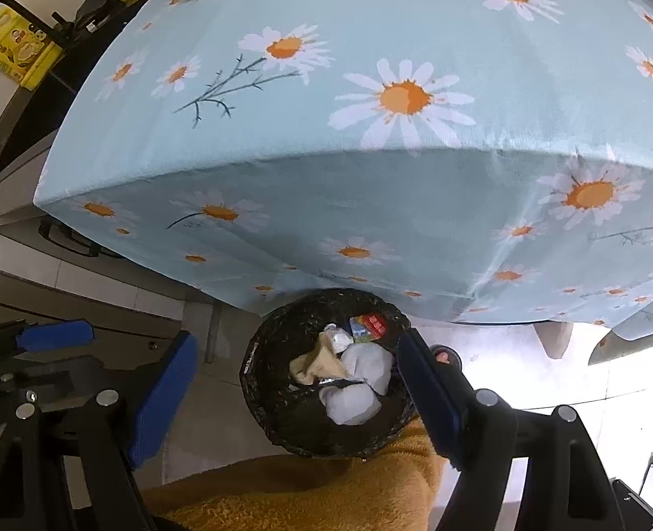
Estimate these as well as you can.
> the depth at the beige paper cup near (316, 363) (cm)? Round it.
48 centimetres
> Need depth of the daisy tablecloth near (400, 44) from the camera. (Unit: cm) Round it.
12 centimetres
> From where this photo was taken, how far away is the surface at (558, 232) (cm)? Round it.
14 centimetres
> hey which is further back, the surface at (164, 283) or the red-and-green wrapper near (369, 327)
the surface at (164, 283)
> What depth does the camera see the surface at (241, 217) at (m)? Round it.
0.19 metres
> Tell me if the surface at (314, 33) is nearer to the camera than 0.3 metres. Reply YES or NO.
YES
